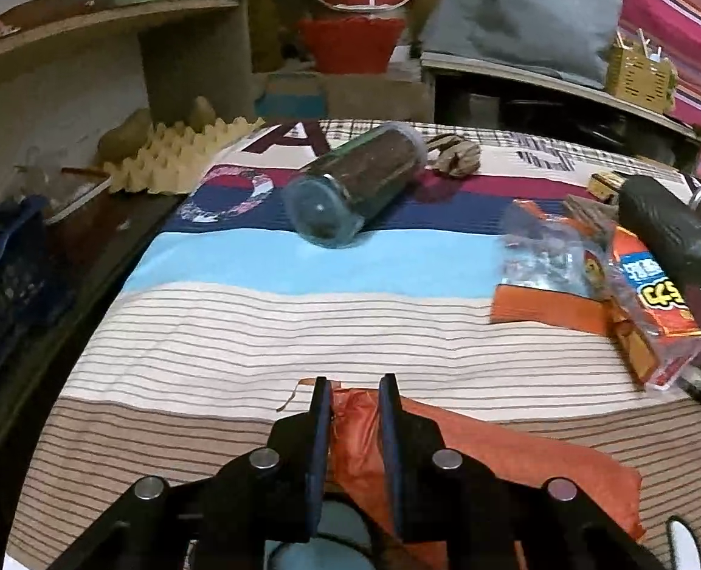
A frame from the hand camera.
1. Taking the bunched orange bag at 536,462 as the closer one, how much farther is the spot at 480,25 in millimetres? Digits only.
635
2. Can you tell how far the spot at 343,118 is from the camera in millimetres? Digits only.
677
3. Estimate the distance from the camera to the spot at 376,57. Use millimetres. Digits only.
684
